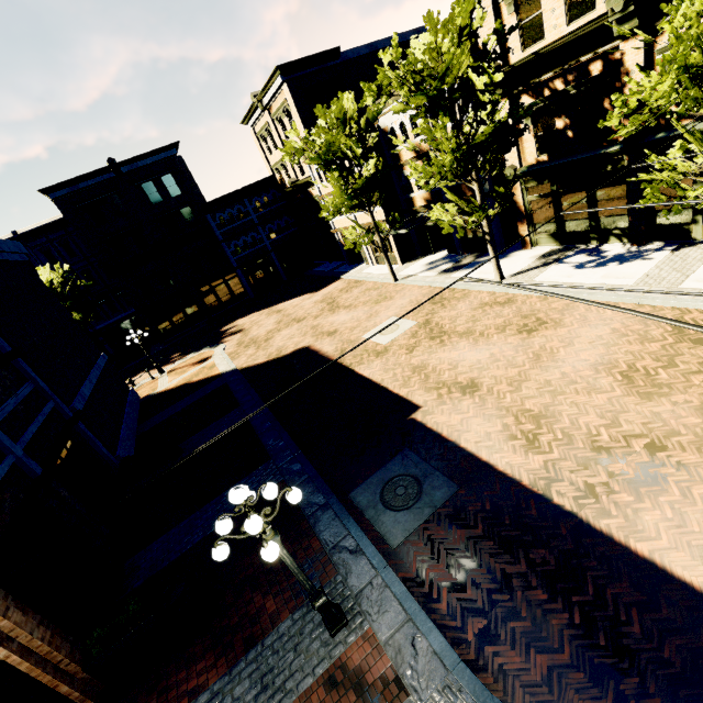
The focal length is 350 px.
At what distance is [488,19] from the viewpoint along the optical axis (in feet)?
46.7

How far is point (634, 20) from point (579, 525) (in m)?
14.8

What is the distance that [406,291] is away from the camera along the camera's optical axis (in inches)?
809

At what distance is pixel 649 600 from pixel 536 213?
16.6 meters

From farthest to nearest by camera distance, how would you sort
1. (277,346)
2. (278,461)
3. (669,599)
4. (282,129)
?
(282,129) → (277,346) → (278,461) → (669,599)

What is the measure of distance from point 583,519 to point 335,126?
58.8 feet

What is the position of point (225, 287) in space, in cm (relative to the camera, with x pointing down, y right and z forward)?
(-666, -1303, 3641)

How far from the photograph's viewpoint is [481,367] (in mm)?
11641

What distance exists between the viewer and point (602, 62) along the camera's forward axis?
12375 millimetres

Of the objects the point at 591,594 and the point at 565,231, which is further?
the point at 565,231

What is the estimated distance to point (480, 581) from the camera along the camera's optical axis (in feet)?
20.7

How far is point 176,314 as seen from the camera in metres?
34.8

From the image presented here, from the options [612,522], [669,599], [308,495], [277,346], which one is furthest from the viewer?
[277,346]

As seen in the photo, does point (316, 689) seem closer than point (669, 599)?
No

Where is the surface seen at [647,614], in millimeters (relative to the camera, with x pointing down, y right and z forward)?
(3830, 4310, 5117)

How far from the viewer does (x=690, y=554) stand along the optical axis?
18.1 ft

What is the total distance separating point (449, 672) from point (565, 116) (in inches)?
718

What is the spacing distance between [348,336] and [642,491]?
13.3 m

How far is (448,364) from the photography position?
41.2ft

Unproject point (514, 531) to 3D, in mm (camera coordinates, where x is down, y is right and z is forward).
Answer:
(3489, 3169, 6828)

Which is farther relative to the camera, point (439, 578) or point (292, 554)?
point (292, 554)

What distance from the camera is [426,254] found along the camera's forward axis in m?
25.0

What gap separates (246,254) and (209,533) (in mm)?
31021
